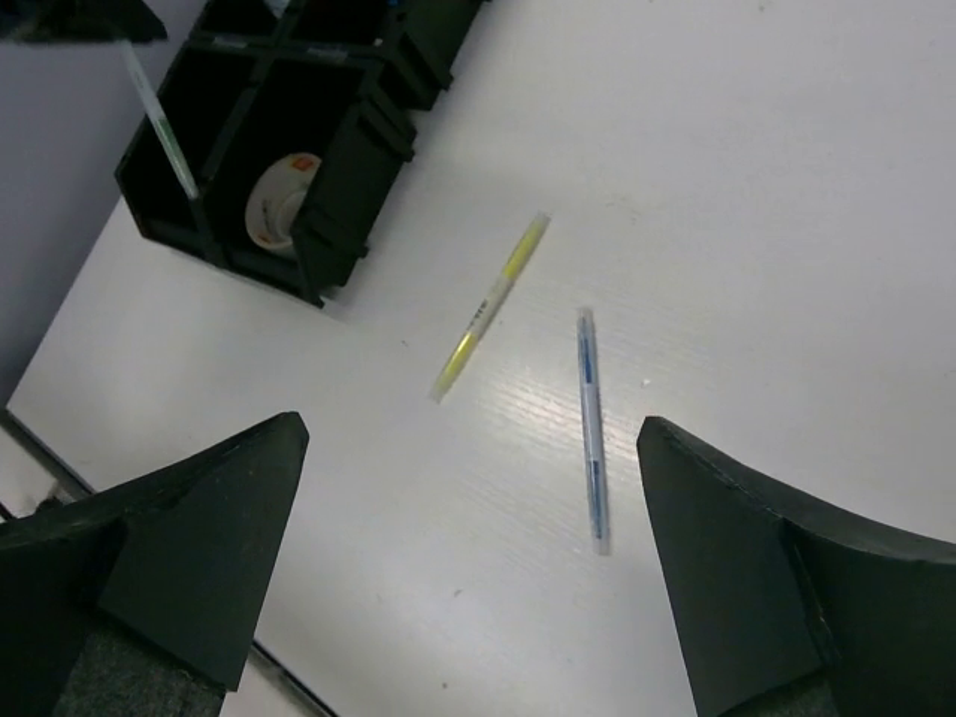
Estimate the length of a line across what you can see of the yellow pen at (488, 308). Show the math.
Physical size ≈ 15.3 cm
Edges: (433, 400), (545, 214)
Apparent size = √((545 - 433)² + (400 - 214)²) = 217 px
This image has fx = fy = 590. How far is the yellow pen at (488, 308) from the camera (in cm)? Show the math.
Distance = focal length · physical size / apparent size = 590 · 15.3 / 217 = 41.6 cm
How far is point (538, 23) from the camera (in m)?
0.471
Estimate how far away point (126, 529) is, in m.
0.078
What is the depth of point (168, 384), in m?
0.528
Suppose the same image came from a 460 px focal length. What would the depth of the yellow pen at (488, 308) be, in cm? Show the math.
Distance = focal length · physical size / apparent size = 460 · 15.3 / 217 = 32.4 cm
